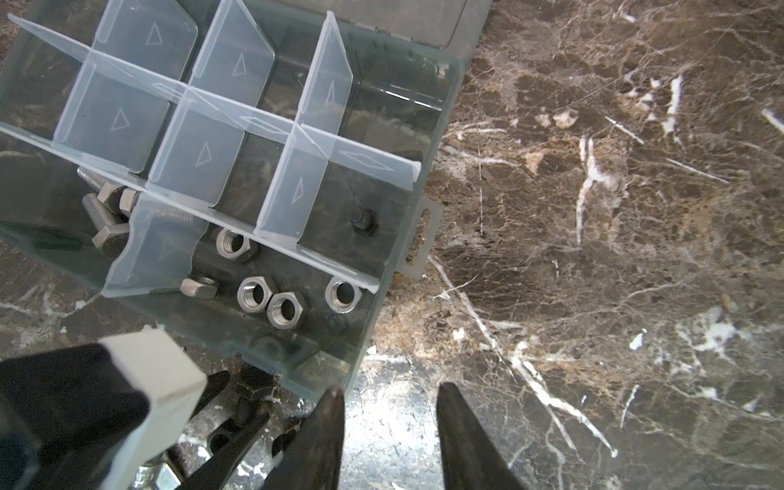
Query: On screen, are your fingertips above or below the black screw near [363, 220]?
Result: Below.
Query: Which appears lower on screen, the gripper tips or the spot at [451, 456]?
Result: The spot at [451, 456].
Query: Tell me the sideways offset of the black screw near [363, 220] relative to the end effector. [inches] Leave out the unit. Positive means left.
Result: +0.7
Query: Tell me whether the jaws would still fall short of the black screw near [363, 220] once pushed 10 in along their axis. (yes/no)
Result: No.
